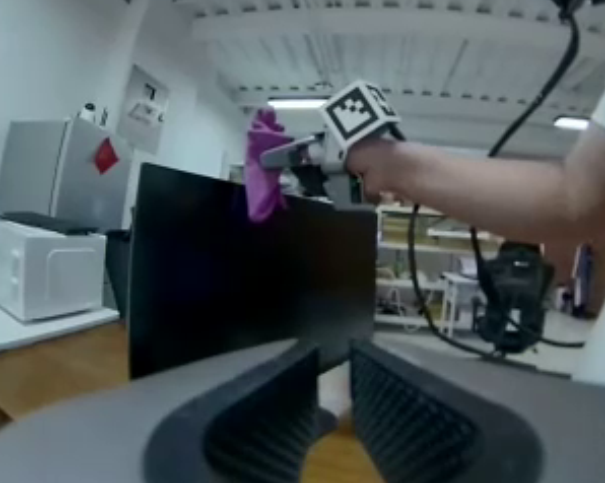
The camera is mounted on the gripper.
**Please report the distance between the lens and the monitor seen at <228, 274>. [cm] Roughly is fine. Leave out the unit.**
41

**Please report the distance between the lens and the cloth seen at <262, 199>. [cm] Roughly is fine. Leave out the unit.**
42

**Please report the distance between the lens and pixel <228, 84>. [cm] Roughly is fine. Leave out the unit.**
330

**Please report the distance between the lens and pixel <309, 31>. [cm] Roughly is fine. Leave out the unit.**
193

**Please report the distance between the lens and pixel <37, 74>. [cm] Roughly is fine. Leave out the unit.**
124

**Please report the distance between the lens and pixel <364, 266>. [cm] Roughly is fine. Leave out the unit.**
69

